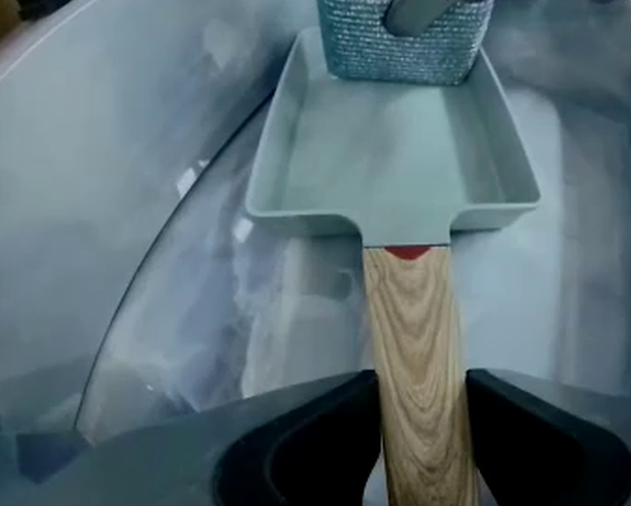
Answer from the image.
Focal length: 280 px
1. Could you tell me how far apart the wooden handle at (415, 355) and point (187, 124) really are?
0.185 m.
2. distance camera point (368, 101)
0.212 m.
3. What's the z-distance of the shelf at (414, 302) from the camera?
There isn't a shelf in this view.
